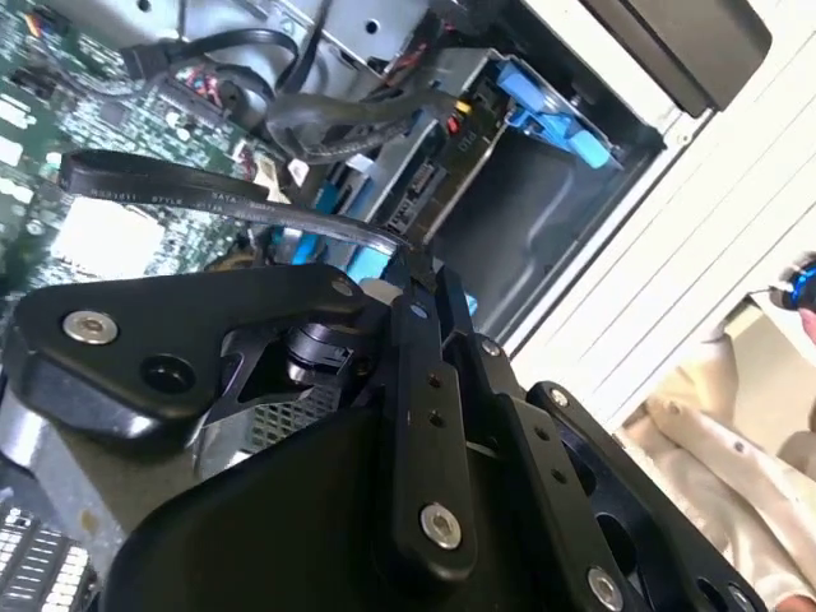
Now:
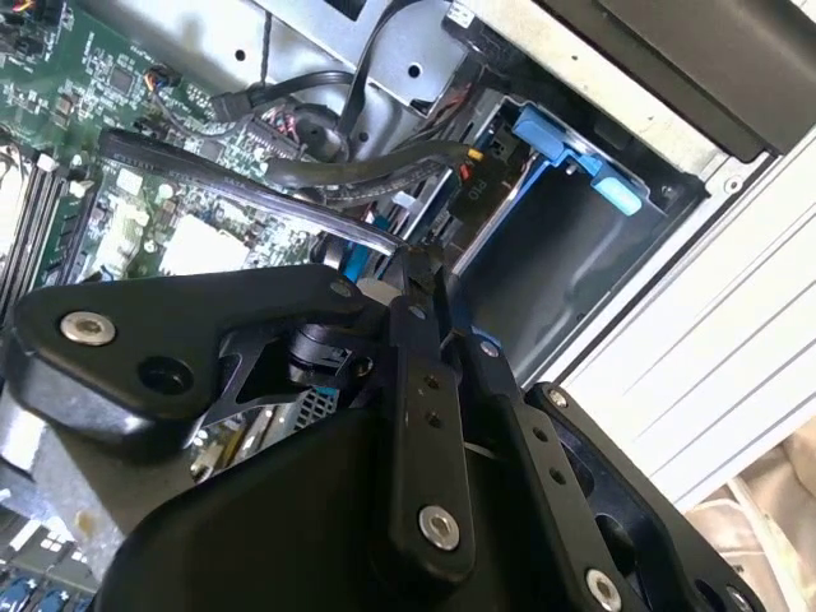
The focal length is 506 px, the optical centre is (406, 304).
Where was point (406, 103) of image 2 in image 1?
[362, 61]
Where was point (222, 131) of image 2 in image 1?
[128, 92]
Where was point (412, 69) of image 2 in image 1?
[370, 25]
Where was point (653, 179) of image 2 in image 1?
[615, 133]
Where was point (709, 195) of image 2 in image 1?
[666, 148]
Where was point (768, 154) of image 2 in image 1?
[711, 110]
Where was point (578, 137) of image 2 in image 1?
[553, 92]
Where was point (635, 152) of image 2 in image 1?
[605, 106]
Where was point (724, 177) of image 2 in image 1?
[678, 131]
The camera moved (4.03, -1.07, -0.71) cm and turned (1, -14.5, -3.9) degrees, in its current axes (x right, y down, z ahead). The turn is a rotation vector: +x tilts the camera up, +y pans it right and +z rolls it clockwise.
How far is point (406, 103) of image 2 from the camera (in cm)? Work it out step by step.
Match in image 1: (362, 61)
Lens distortion: small
Corrected for the turn = (362, 61) rotated by (-1, 14.5, 3.9) degrees = (507, 70)
Disparity in x = 507 - 406 = 101 px
Pixels from centre = 507 - 406 = 101 px
Depth = (focal length × move right - pixels from centre × move ahead) / disparity = (506 × 4.03 - 101 × (-0.71)) / 101 = (2039.18 - (-71.71)) / 101 = 2110.89 / 101 = 20.9 cm
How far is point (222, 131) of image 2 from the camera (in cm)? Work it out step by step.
Match in image 1: (128, 92)
Lens distortion: small
Corrected for the turn = (128, 92) rotated by (-1, 14.5, 3.9) degrees = (291, 109)
Disparity in x = 291 - 222 = 69 px
Pixels from centre = 291 - 406 = -115 px
Depth = (focal length × move right - pixels from centre × move ahead) / disparity = (506 × 4.03 - (-115) × (-0.71)) / 69 = (2039.18 - 81.65) / 69 = 1957.53 / 69 = 28.4 cm
